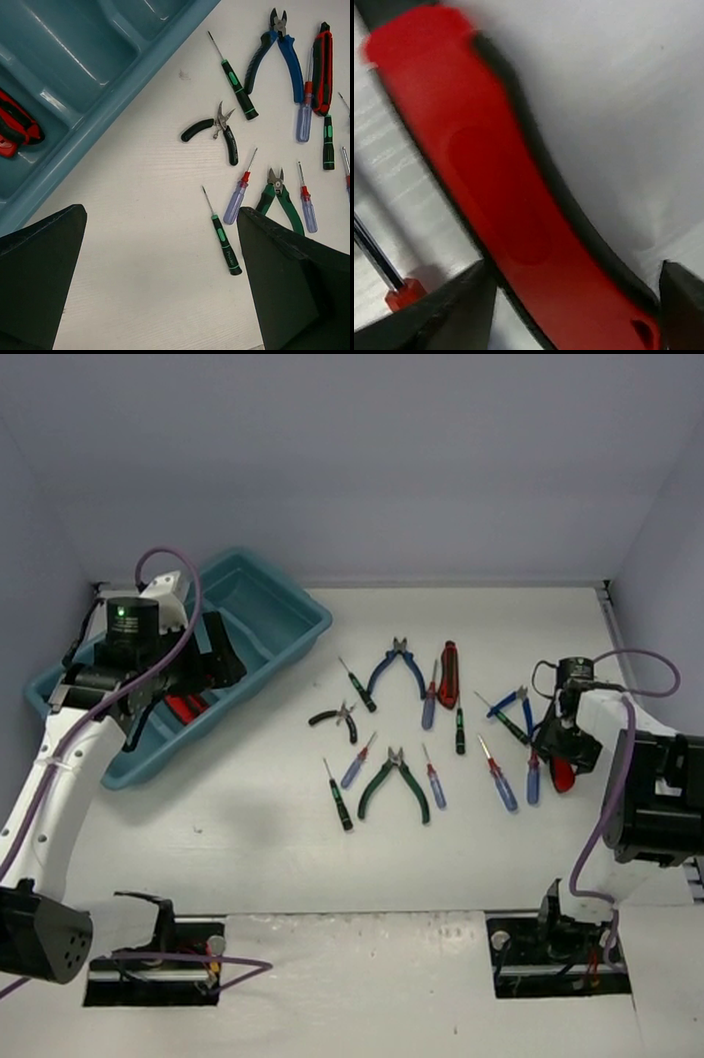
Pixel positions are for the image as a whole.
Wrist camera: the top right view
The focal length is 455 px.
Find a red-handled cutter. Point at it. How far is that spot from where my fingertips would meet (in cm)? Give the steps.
Where the fingertips would meet: pixel (575, 271), depth ≈ 14.9 cm
Red-handled cutter: pixel (499, 187), depth ≈ 11.6 cm
Forward = object depth − fingertip depth = 11.6 − 14.9 = -3.3 cm
Right of the fingertips ≈ -2.0 cm
Down from the fingertips ≈ -2.6 cm
Total distance = √(forward² + right² + down²) = √((-3.3)² + (-2.0)² + (-2.6)²) = 4.7 cm
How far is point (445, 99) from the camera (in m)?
0.107
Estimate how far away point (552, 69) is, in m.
0.122
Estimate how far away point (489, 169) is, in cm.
11.4
